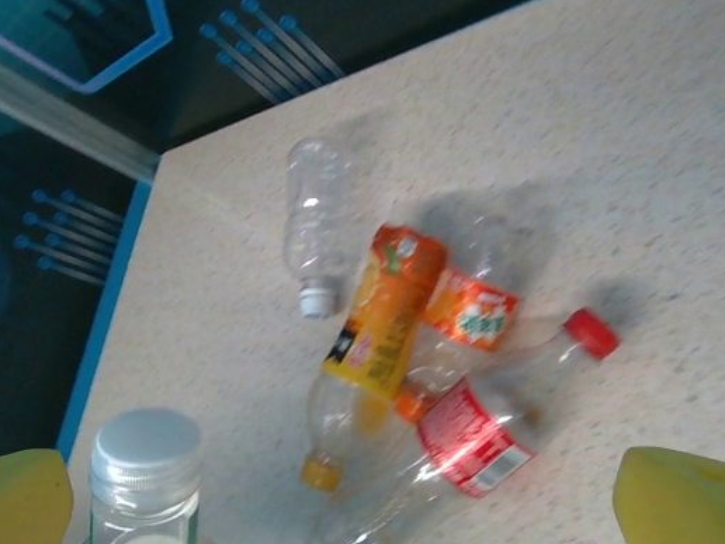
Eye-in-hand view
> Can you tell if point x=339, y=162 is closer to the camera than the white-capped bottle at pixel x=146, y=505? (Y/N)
N
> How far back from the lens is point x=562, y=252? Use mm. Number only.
393
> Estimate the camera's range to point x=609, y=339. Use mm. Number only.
317
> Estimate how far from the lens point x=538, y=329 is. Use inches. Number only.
15.1
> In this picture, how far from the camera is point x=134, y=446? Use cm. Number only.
19.0
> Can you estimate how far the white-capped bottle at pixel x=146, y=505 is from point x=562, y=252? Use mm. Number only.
313
